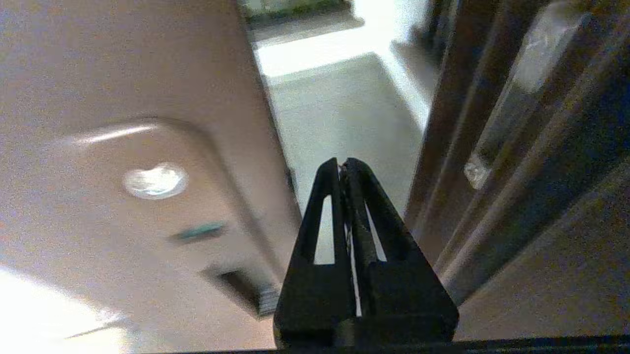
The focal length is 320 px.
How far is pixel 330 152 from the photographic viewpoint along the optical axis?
1.335 metres

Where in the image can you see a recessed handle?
[163,206]

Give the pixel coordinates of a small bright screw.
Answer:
(155, 181)

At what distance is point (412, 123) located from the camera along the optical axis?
1.374 meters
